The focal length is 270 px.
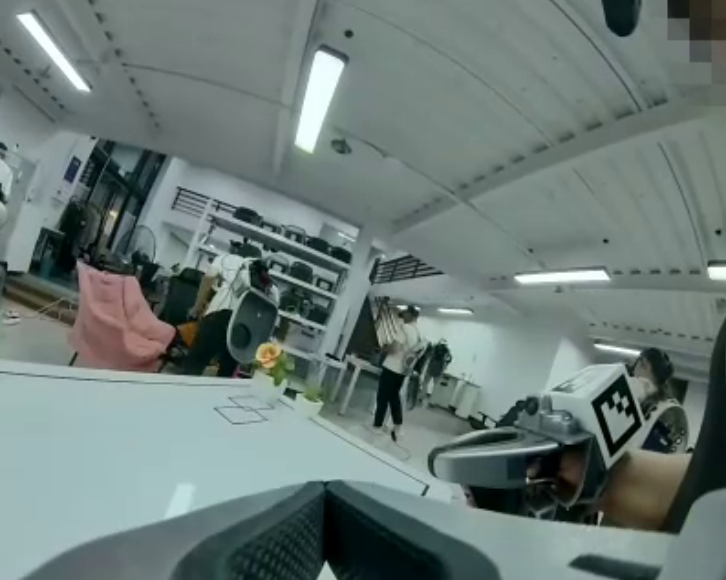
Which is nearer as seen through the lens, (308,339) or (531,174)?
(531,174)

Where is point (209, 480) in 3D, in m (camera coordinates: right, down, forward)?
(-0.184, 0.227, 0.251)

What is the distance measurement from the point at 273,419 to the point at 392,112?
2.65 meters

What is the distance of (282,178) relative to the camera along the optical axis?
3948mm

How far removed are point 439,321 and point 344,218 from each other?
2.97m

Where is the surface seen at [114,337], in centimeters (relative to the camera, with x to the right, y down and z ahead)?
(-160.1, 24.1, 135.3)

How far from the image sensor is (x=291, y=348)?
341.5 centimetres

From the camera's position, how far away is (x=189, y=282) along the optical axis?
8.891ft

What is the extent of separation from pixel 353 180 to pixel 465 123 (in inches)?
68.87

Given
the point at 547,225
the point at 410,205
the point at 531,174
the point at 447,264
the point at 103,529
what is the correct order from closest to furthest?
the point at 103,529
the point at 531,174
the point at 547,225
the point at 410,205
the point at 447,264

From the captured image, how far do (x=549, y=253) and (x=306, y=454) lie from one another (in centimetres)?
407.1

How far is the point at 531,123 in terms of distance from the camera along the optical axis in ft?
6.28

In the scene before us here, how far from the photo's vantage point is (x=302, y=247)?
3.60 m

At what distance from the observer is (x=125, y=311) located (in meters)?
1.81

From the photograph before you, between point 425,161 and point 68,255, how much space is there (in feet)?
21.07

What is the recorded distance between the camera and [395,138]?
2673 mm

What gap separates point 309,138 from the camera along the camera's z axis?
8.022ft

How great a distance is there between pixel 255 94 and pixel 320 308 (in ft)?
8.48

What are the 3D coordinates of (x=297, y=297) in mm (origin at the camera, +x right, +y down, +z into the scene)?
(-865, 83, 3606)

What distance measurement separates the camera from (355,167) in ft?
11.03

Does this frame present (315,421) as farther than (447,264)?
No

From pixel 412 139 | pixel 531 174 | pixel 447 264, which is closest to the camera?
pixel 531 174

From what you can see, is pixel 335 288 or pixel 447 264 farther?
pixel 447 264
